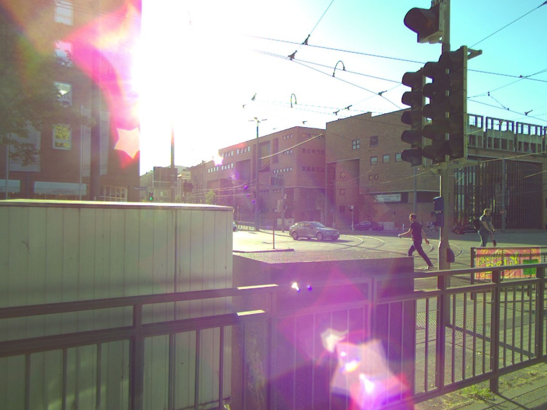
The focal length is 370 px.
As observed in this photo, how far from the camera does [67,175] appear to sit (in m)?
25.0

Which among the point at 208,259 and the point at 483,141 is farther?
the point at 483,141

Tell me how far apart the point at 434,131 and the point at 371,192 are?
61.1 meters

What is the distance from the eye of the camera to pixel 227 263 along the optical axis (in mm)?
11906

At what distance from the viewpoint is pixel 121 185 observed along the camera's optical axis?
28988mm

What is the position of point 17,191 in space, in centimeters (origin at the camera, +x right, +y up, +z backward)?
(-1671, 87, -2356)

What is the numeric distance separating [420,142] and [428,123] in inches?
17.3

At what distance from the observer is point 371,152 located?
2733 inches

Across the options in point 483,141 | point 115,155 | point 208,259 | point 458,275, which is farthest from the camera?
point 483,141

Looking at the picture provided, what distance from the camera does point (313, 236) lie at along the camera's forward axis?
28.2 m

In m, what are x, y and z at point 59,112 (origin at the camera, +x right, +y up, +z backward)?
(-7.88, 3.25, -13.36)

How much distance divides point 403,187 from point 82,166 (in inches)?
2158

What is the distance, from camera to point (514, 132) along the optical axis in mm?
73363

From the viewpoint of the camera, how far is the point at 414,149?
17.1 ft

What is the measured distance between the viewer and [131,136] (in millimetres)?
27217

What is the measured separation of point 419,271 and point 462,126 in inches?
275

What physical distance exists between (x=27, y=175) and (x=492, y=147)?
7619 centimetres

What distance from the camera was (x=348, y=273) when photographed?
34.0 feet

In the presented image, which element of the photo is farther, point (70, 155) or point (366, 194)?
point (366, 194)

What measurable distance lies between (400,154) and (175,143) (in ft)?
96.4

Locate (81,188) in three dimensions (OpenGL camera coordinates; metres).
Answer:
(-13.25, 1.06, -25.05)

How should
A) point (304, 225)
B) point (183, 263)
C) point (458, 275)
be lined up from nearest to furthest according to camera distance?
point (458, 275)
point (183, 263)
point (304, 225)
